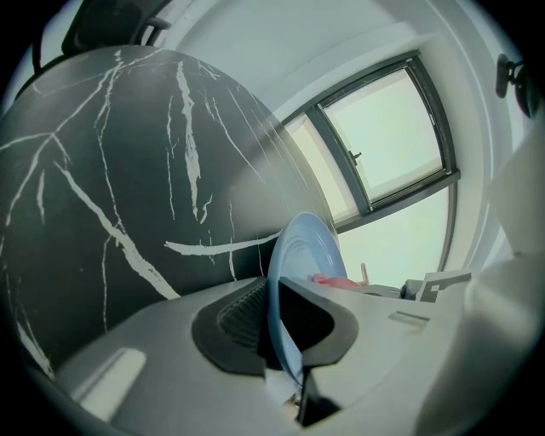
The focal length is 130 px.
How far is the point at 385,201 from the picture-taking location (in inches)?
30.71

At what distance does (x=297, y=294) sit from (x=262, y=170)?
0.188 m

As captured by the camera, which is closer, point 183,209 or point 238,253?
point 183,209

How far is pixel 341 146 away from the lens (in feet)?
2.356

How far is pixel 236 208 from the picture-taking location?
135 mm

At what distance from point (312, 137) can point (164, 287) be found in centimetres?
98.2

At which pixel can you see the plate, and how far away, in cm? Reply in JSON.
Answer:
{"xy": [300, 247], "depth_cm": 17.0}

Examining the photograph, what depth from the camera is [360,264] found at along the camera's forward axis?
46.90 inches

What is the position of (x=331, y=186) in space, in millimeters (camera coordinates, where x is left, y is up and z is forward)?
(-464, 227, 920)

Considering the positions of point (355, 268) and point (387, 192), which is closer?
point (387, 192)

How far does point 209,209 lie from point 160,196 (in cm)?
4.1

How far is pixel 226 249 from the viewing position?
0.107 meters

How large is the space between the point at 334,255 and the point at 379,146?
0.935 m

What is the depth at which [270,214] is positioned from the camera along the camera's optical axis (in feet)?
0.586

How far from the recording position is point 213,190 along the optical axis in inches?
4.69

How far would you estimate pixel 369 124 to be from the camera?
617 mm

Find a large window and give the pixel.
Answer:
(388,129)

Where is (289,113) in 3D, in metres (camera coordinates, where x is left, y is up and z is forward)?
(-0.112, 0.607, 0.643)
